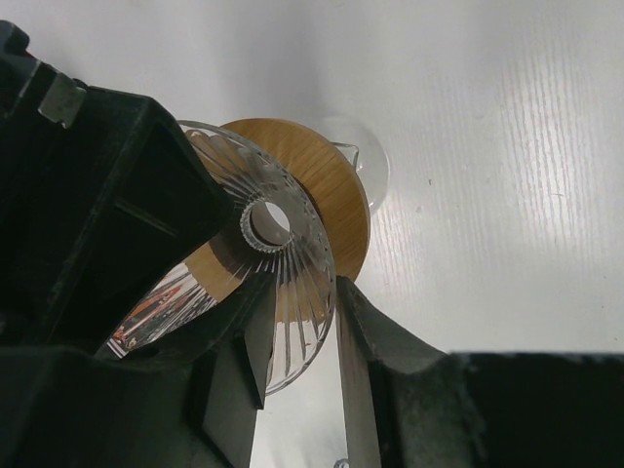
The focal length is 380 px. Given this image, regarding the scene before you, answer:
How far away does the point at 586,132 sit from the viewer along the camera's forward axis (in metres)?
0.256

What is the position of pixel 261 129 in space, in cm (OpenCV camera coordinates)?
(-2.3, -4.6, 16.3)

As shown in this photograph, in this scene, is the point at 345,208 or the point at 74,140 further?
the point at 345,208

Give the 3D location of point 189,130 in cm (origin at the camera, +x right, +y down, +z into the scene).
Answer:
(-5.5, -4.7, 16.5)

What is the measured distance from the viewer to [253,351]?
0.339 feet

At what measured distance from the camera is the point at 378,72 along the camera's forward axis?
0.277 metres

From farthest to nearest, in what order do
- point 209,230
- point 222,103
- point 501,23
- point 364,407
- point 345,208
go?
point 222,103
point 501,23
point 345,208
point 209,230
point 364,407

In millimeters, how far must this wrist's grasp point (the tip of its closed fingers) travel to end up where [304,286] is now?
26

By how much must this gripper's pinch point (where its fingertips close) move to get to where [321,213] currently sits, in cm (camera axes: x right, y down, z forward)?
(0.7, -2.7, 1.7)

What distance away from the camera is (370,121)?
0.289 metres

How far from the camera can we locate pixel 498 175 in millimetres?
278

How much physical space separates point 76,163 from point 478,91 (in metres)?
0.261

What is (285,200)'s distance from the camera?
171 mm

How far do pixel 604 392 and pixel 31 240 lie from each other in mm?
99

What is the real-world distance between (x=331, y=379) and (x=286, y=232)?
23.3 cm

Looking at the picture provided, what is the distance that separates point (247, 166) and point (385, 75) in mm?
160

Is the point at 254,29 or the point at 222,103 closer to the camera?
the point at 254,29

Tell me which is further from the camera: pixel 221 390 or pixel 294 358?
pixel 294 358

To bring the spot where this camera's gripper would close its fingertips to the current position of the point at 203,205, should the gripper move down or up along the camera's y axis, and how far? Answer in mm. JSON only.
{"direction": "up", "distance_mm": 28}

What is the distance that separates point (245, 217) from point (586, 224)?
0.805 ft

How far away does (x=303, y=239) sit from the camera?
0.566 ft

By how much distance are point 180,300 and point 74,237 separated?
0.115m

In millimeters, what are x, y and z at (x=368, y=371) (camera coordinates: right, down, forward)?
(8, 21, 59)

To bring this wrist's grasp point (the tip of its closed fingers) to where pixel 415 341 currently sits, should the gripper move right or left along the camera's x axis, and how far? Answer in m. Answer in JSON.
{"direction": "right", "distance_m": 0.026}

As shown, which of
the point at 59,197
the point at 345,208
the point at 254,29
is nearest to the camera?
the point at 59,197

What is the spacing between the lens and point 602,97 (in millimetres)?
248

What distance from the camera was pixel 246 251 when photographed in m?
0.188
